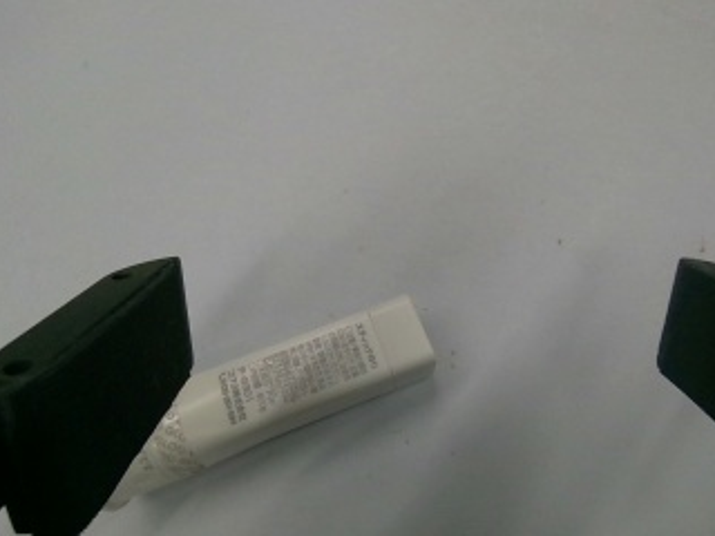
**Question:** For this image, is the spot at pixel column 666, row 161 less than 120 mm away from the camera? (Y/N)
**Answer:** N

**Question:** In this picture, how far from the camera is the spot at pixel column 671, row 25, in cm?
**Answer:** It's about 17.5 cm away.

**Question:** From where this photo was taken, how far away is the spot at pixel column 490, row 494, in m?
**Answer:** It's about 0.125 m away.

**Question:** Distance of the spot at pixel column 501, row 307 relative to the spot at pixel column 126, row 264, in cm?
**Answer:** That's roughly 12.4 cm.

